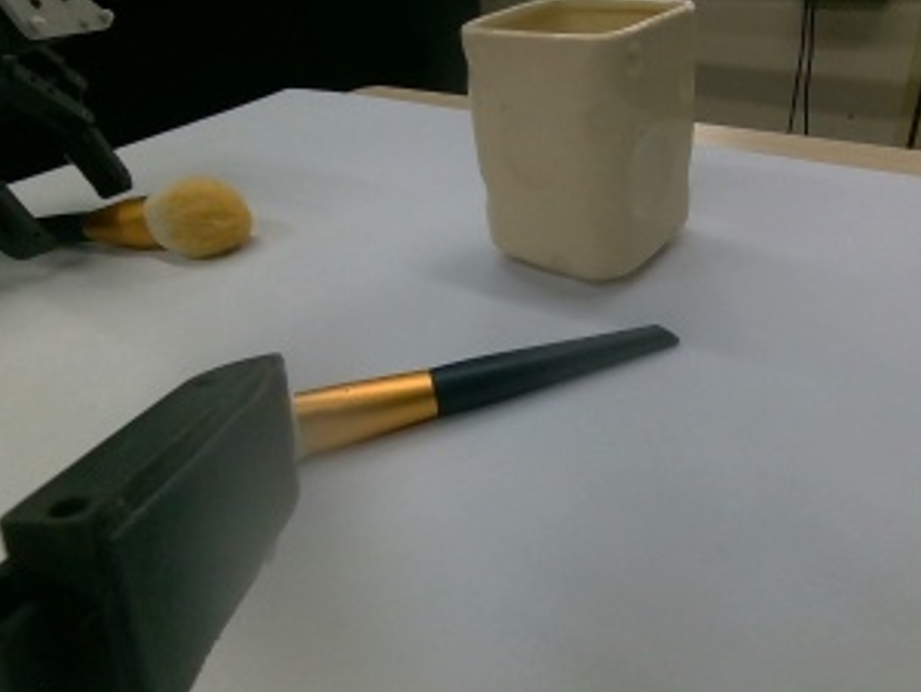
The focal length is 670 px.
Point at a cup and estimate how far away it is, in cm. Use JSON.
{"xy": [579, 56], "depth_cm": 24.3}
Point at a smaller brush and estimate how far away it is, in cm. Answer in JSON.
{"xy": [191, 218], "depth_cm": 34.8}
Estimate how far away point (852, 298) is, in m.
0.28
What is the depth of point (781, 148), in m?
0.48
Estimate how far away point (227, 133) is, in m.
0.55
